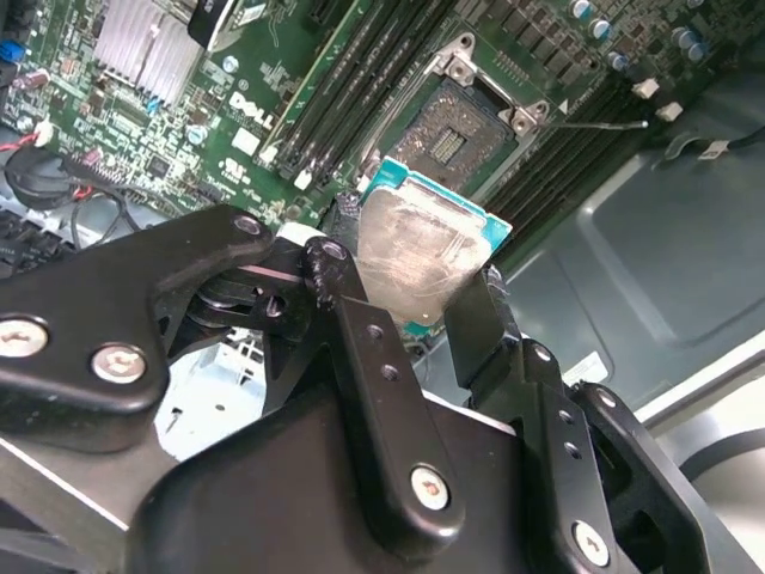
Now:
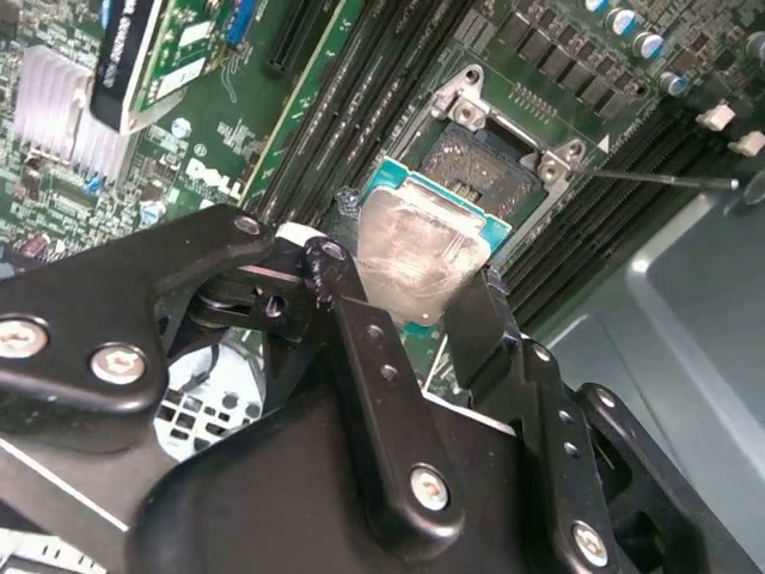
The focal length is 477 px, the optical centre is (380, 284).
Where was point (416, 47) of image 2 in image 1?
[425, 14]
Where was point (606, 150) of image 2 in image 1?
[565, 111]
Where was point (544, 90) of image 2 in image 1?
[520, 58]
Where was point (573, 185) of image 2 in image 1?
[538, 139]
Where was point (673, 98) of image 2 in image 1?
[616, 71]
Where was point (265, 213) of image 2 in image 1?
[290, 143]
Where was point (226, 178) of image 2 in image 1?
[261, 111]
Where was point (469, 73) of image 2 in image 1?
[463, 39]
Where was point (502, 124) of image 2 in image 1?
[486, 83]
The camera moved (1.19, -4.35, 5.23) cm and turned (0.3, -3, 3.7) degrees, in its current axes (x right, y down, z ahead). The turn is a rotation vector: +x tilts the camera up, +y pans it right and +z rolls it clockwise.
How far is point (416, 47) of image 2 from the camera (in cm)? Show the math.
Match in image 1: (425, 14)
Lens distortion: small
Without the rotation = (425, 14) rotated by (-0.3, 3, -3.7) degrees = (433, 13)
Disparity in y = 13 - 47 = -34 px
Pixels from centre = 13 - 284 = -271 px
Depth = (focal length * move down - pixels from centre * move ahead) / disparity = (477 * (-4.35) - (-271) * 5.23) / (-34) = (-2074.95 - (-1417.33)) / (-34) = -657.62 / (-34) = 19.3 cm
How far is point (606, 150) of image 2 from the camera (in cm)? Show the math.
Match in image 1: (565, 111)
Lens distortion: small
Without the rotation = (565, 111) rotated by (-0.3, 3, -3.7) degrees = (582, 98)
Disparity in y = 98 - 150 = -52 px
Pixels from centre = 98 - 284 = -186 px
Depth = (focal length * move down - pixels from centre * move ahead) / disparity = (477 * (-4.35) - (-186) * 5.23) / (-52) = (-2074.95 - (-972.78)) / (-52) = -1102.17 / (-52) = 21.2 cm
